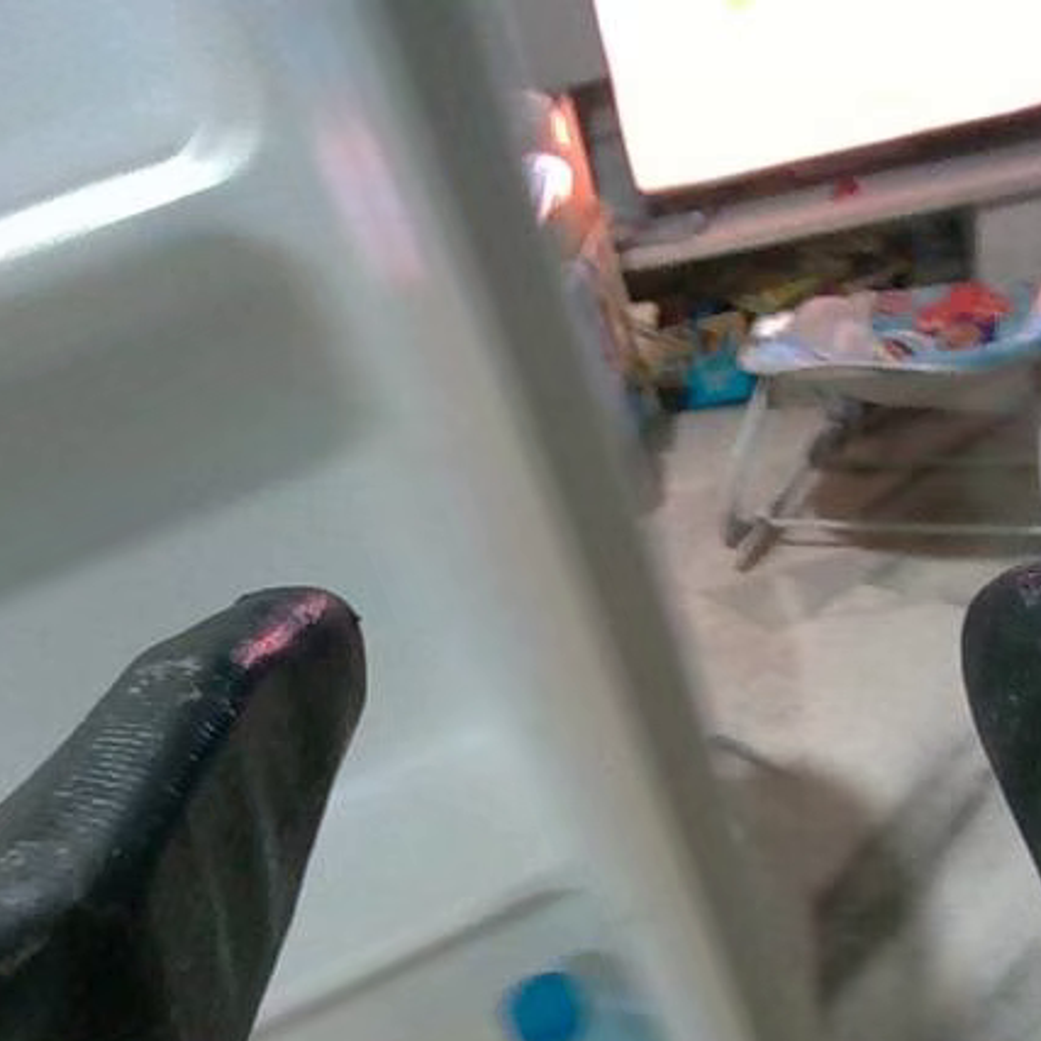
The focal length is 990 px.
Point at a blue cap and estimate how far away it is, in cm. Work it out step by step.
Pixel: (554, 1037)
Endpoints: (513, 1032), (583, 998)
Apparent size = √((583 − 513)² + (1032 − 998)²) = 78 px
Real size ≈ 2.9 cm
Distance from the camera = focal length × real size ÷ apparent size = 990 × 2.9 ÷ 78 = 36.8 cm
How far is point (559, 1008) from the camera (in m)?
0.369
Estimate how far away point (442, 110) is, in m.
0.173
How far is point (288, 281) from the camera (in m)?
0.198
